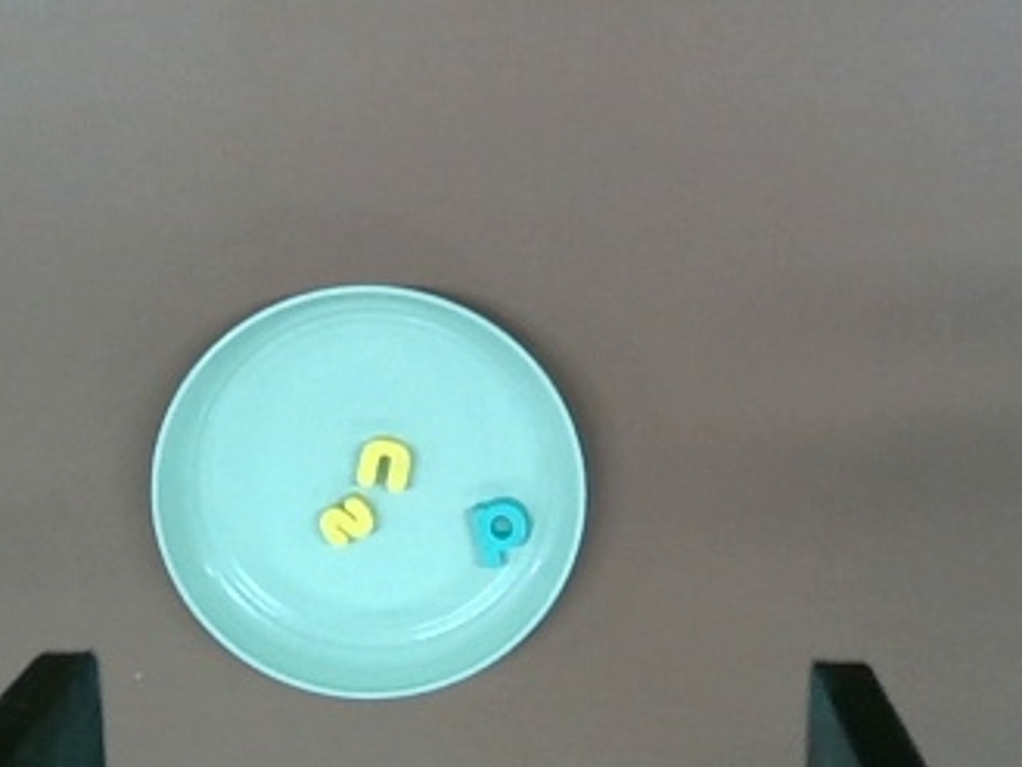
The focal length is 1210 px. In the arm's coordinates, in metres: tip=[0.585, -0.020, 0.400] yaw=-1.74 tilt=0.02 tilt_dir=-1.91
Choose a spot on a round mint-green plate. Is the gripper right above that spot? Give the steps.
Round mint-green plate: at (430, 594)
Spot straight below the gripper: (493, 276)
Offset right in the image ≈ -0.033 m
Offset up in the image ≈ -0.154 m
Image right, in the arm's axes = (cos(yaw), sin(yaw)) = (cos(-1.74), sin(-1.74)) = (-0.168, -0.986)
Image up, in the arm's axes = (-sin(yaw), cos(yaw)) = (0.986, -0.168)
Move = offset right × image right + offset up × image up = -0.033 × (-0.168, -0.986) + (-0.154) × (0.986, -0.168) = (-0.146, 0.058) m
Goal = tip + move = (0.585, -0.020) + (-0.146, 0.058) = (0.439, 0.038) m
Length of the move = √((-0.146)² + 0.058²) = 0.157 m
Lined up (within 0.02 m)? 0.157 ≥ 0.02, so no
